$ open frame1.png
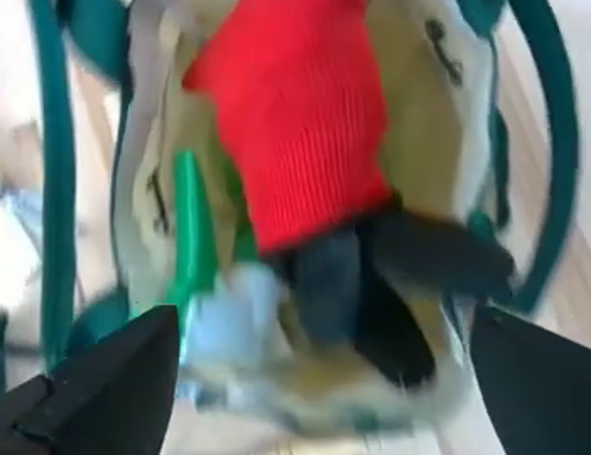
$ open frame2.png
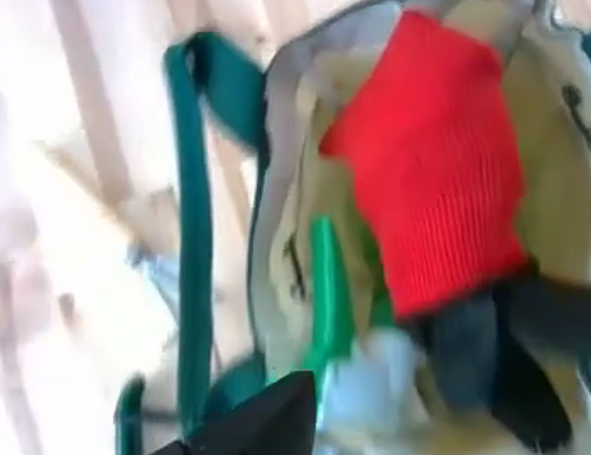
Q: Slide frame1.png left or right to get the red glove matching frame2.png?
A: right
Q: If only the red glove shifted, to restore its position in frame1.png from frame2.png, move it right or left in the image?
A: left
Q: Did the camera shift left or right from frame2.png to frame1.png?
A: right
